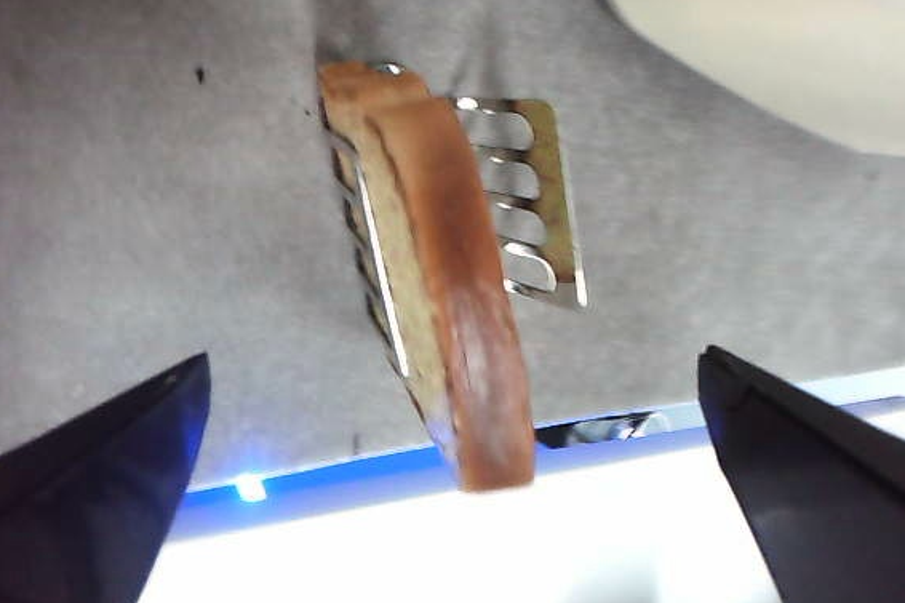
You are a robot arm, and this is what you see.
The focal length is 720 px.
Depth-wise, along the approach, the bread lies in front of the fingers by 3.2 cm.
